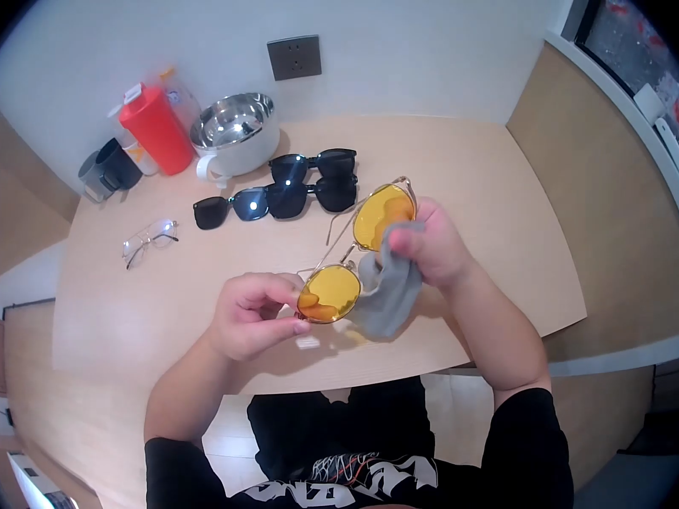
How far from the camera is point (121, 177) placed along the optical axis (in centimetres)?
42.1

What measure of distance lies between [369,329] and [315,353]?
9.1 cm

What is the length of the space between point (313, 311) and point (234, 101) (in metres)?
0.391

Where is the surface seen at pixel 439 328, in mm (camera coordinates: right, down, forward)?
(139, 101, 334)

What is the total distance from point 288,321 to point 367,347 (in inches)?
6.05

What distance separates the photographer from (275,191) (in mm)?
414

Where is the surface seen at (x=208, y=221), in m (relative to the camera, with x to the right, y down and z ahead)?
(-0.221, -0.059, 0.402)

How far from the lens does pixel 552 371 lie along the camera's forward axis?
1.275 feet

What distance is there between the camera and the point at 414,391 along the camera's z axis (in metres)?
0.550

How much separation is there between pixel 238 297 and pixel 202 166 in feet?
0.820

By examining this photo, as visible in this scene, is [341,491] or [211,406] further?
[211,406]

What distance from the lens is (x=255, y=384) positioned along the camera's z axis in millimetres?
308

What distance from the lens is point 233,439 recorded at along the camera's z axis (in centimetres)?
121.5

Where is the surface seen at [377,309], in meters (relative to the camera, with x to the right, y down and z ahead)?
(0.039, 0.056, 0.261)

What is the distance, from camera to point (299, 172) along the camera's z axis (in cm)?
41.8

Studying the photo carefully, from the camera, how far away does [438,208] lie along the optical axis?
0.233 meters

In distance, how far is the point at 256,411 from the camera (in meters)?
0.480

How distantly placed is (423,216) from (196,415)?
336 millimetres

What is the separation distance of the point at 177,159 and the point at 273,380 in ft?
1.502
